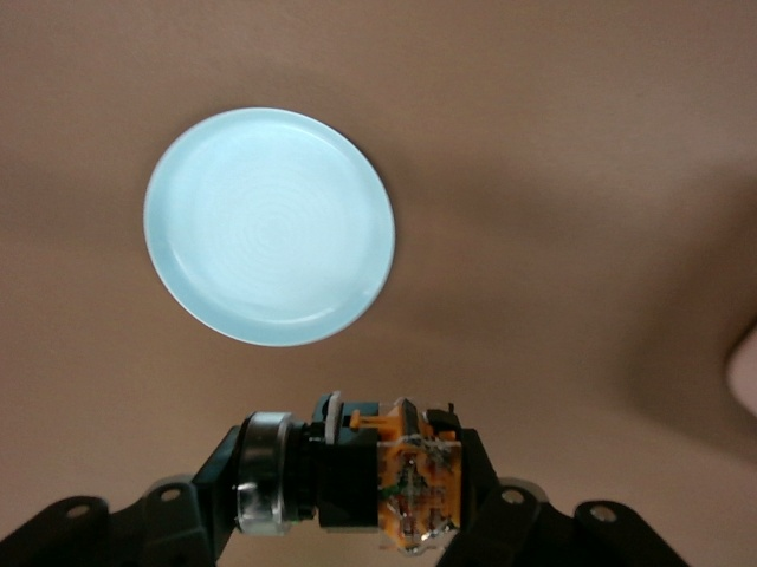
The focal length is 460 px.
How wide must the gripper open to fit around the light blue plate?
7.3 inches
